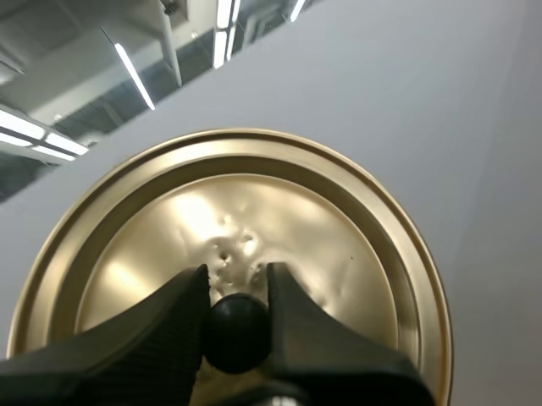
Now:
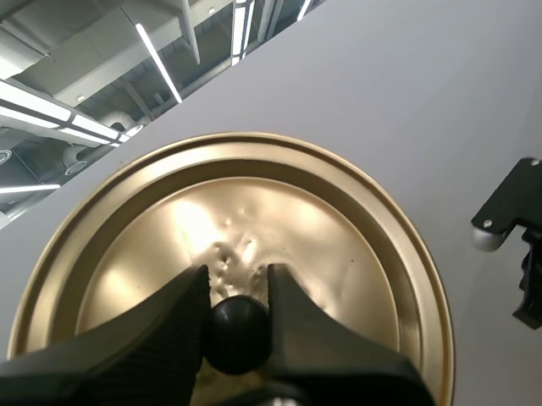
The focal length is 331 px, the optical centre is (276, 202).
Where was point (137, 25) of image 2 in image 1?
[117, 45]
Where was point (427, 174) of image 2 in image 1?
[397, 188]
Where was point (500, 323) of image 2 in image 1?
[474, 340]
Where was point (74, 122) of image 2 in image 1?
[47, 140]
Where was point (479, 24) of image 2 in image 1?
[443, 45]
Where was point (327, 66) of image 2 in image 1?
[296, 79]
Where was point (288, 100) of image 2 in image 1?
[256, 111]
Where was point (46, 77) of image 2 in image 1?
[20, 94]
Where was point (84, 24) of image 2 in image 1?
[61, 43]
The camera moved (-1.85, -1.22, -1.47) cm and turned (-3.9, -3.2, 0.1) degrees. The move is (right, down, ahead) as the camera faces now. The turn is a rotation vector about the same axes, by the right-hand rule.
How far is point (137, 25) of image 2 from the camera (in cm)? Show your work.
Match in image 1: (117, 45)
Lens distortion: small
Without the rotation = (117, 45) rotated by (3.9, 3.2, -0.1) degrees = (134, 21)
Disparity in y = 21 - 25 = -4 px, too small to triangulate
Estimated depth ≈ 248.0 cm
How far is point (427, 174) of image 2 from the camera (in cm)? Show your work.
Match in image 1: (397, 188)
Lens distortion: small
Without the rotation = (397, 188) rotated by (3.9, 3.2, -0.1) degrees = (419, 165)
Disparity in y = 165 - 174 = -9 px, too small to triangulate
Estimated depth ≈ 49.6 cm
